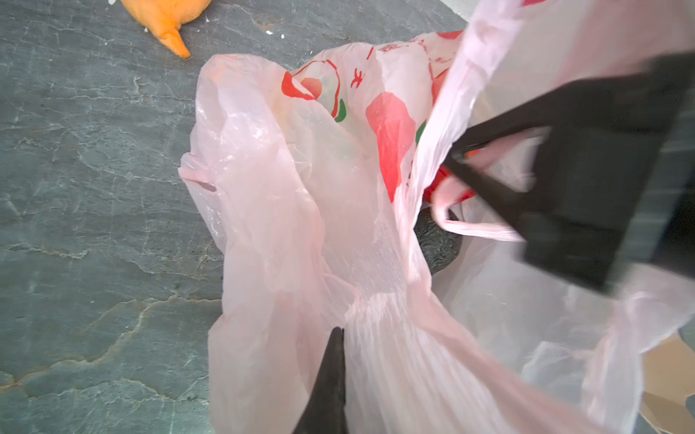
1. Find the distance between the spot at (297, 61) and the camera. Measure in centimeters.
About 26.9cm from the camera.
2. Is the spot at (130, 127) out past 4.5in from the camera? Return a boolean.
True
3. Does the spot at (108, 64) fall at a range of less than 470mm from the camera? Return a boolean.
True
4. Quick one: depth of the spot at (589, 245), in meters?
Roughly 0.075m from the viewpoint.
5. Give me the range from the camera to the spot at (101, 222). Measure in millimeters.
Approximately 165mm.
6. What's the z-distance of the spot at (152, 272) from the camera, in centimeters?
Its depth is about 16.9cm.
